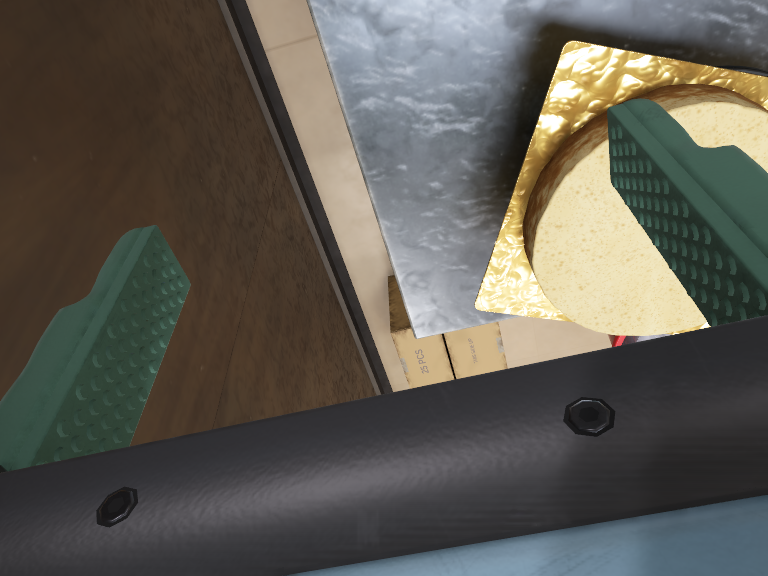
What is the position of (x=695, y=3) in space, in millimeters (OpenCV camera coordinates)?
(306, -280, 597)

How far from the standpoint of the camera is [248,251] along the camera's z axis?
117.6 centimetres

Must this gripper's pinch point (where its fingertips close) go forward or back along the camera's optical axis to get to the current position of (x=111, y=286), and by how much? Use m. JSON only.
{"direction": "back", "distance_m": 0.018}

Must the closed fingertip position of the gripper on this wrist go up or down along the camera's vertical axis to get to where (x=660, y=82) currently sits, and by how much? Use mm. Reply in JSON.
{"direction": "up", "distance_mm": 167}

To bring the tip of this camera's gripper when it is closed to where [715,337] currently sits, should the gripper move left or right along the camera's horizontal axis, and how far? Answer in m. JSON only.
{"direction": "right", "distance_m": 0.035}

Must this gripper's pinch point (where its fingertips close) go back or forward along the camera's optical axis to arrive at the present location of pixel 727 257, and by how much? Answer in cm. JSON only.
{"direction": "back", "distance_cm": 6.0}

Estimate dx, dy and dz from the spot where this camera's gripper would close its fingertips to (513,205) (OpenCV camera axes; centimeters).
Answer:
(13.5, -6.4, 48.0)

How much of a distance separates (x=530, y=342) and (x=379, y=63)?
1.574 metres

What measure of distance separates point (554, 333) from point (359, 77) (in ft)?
5.150

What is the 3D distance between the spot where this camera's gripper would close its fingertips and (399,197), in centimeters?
57.4

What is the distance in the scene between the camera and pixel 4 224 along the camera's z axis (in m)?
0.557

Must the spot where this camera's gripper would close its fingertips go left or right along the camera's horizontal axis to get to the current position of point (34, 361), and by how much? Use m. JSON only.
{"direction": "left", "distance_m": 0.066}

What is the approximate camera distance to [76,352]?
11.6 cm

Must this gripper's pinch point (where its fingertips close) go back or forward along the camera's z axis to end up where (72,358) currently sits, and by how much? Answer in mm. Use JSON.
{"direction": "back", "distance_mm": 36}

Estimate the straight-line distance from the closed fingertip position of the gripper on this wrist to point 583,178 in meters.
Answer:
0.454

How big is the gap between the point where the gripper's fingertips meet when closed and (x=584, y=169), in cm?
45.0

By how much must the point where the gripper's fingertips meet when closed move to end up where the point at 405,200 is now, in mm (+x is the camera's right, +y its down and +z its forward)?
(26, -83, 570)

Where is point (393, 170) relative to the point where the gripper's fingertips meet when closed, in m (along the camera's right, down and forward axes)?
(0.012, -0.114, 0.546)

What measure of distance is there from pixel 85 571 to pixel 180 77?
110.1 cm

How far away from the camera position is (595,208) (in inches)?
22.73
